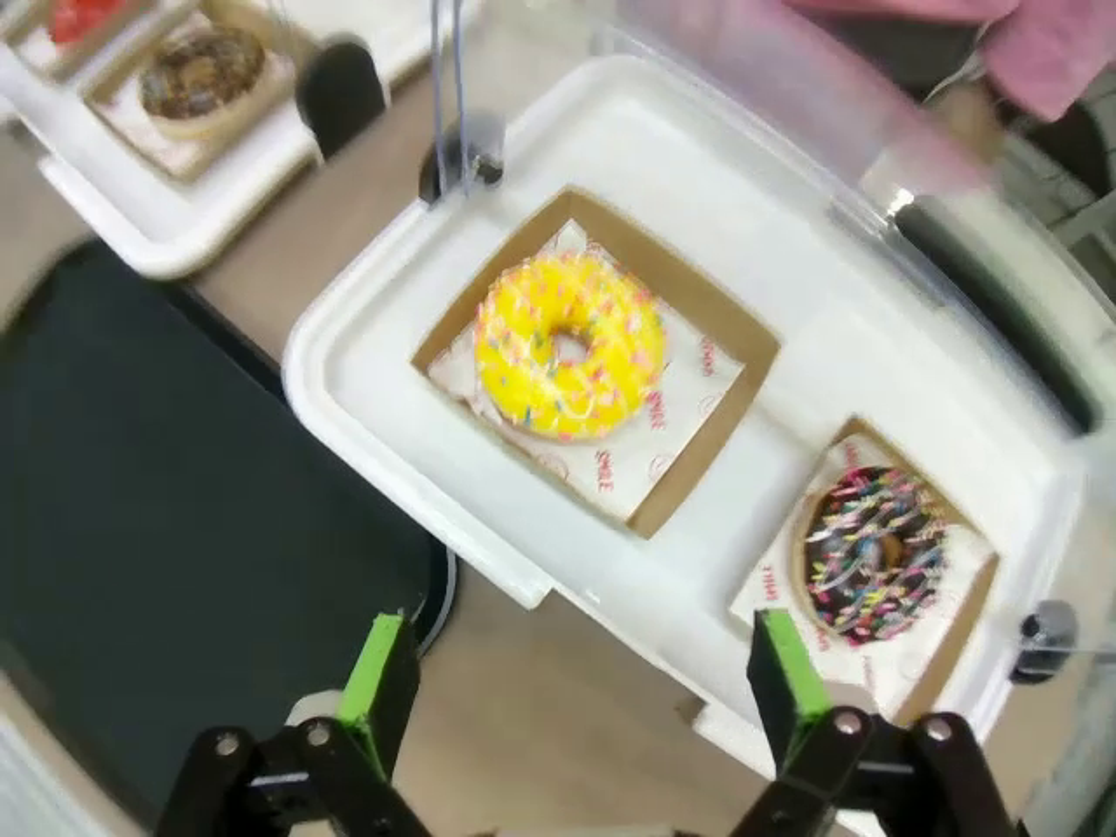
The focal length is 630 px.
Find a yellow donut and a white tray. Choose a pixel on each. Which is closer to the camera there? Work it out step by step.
Yellow donut: at (576, 295), depth ≈ 29.8 cm
White tray: at (625, 131), depth ≈ 36.1 cm
Compare the depths: 29.8 < 36.1
Closer: yellow donut
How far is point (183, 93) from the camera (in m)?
0.311
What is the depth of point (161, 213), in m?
0.318
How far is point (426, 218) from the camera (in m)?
0.316
